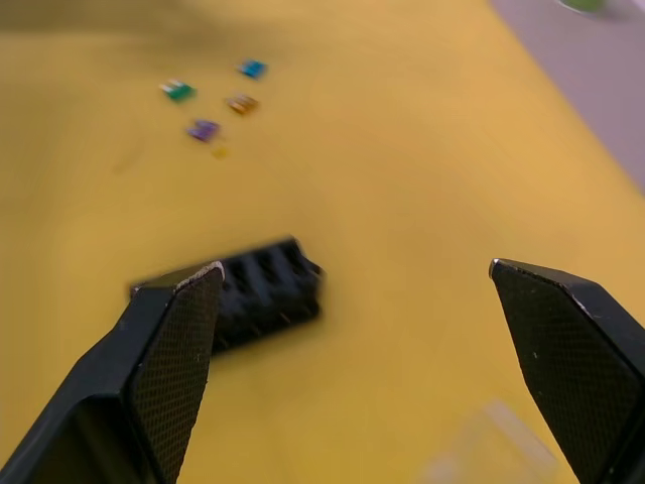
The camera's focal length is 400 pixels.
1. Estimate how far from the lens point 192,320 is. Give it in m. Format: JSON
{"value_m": 0.079}
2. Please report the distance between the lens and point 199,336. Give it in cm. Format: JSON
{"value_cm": 8.4}
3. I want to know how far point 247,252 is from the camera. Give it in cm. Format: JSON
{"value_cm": 21.2}
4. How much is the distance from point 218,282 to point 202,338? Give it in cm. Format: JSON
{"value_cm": 1.6}
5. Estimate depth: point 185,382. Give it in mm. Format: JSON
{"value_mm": 76}
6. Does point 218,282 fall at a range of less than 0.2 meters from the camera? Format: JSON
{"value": true}
